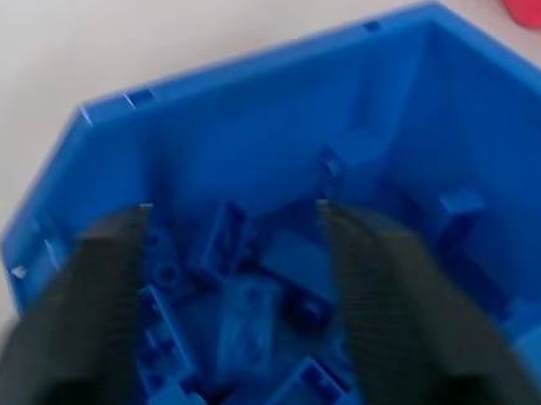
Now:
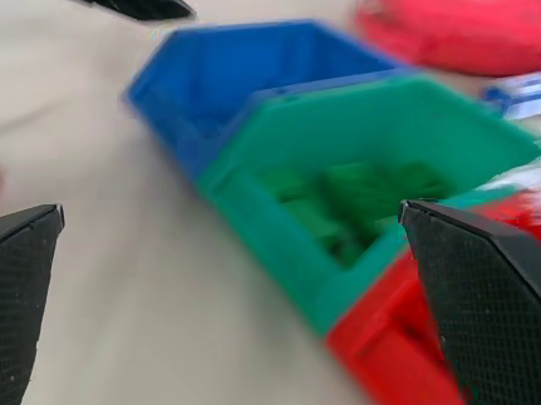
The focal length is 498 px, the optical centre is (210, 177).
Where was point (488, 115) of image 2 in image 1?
out of view
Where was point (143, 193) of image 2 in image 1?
out of view
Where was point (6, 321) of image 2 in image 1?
on the gripper
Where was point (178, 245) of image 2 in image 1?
out of view
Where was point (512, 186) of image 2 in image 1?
out of view
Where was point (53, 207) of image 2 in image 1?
on the gripper
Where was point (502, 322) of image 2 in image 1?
on the gripper
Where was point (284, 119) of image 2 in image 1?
out of view
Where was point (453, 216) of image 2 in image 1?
on the gripper
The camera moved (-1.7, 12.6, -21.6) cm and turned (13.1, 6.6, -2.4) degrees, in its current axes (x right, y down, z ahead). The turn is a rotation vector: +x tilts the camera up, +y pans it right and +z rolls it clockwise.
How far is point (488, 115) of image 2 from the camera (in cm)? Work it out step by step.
In image 1: out of view, so can't triangulate
Depth by eye ≈ 30.0 cm
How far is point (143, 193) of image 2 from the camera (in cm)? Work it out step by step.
In image 1: out of view, so can't triangulate
Depth by eye ≈ 32.7 cm
